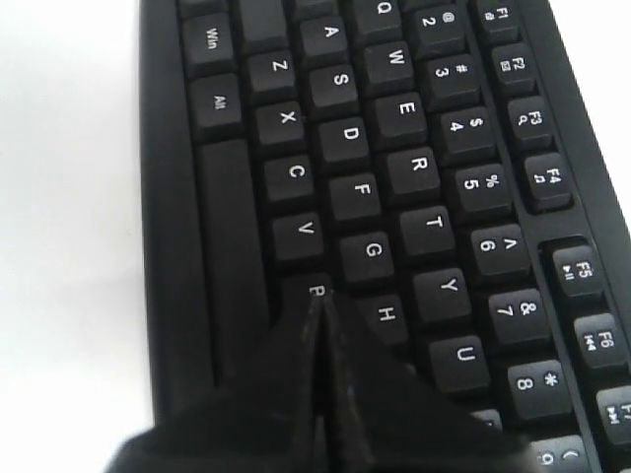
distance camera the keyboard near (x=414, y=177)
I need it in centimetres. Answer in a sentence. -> The keyboard near (x=414, y=177) has a depth from the camera of 15 cm.
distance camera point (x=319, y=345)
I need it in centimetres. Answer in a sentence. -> Point (x=319, y=345) has a depth from the camera of 10 cm.
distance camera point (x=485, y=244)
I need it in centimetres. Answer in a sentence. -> Point (x=485, y=244) has a depth from the camera of 14 cm.
